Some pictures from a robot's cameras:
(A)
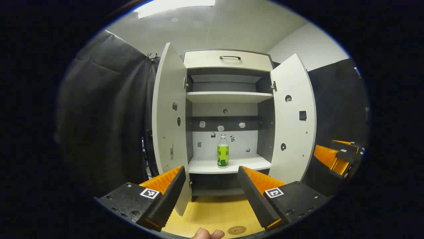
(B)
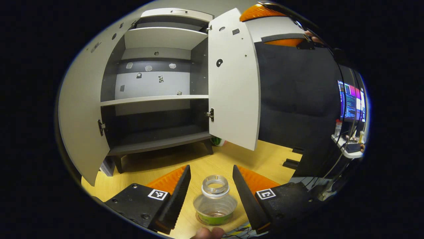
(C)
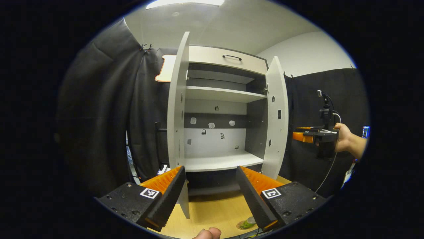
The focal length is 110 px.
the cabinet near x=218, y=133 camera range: 75.5 cm
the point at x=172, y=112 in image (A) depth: 32.8 cm
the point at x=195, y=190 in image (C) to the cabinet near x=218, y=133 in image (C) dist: 47.8 cm
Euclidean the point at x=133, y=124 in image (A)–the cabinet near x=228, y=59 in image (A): 79.0 cm
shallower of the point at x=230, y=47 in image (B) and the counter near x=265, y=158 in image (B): the point at x=230, y=47 in image (B)
